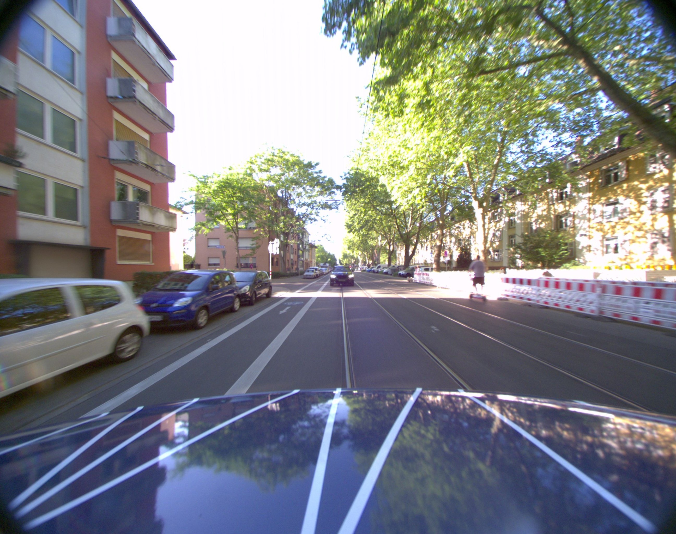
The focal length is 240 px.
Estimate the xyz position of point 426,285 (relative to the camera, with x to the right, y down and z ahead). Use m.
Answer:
(7.83, 1.41, 21.25)

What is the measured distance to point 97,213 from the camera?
10.2m

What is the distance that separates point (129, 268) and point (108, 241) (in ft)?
5.29

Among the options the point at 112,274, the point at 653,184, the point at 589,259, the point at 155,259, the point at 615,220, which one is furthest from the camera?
the point at 589,259

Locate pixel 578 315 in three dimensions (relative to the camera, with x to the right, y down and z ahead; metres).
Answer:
(7.28, 1.39, 7.24)

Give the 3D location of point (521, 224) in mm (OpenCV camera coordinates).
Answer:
(22674, -5678, 29550)

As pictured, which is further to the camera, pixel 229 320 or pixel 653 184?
pixel 653 184

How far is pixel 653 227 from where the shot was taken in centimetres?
1688

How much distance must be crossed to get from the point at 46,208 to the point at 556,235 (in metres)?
38.2

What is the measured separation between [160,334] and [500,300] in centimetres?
1269

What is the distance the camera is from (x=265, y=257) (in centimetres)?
3514

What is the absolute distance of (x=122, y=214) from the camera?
1066cm

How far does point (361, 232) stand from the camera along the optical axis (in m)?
51.2

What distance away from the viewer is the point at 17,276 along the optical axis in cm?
754

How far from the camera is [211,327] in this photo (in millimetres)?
7008

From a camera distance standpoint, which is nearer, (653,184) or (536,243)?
(653,184)

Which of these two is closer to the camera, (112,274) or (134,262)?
(112,274)

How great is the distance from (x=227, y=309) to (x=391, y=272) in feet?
126

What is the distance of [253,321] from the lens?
776cm

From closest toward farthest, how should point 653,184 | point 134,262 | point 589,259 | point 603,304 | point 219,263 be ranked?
point 603,304 → point 134,262 → point 653,184 → point 589,259 → point 219,263

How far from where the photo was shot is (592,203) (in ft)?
68.7

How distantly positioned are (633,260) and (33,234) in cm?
3436

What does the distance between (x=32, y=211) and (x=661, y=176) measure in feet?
117
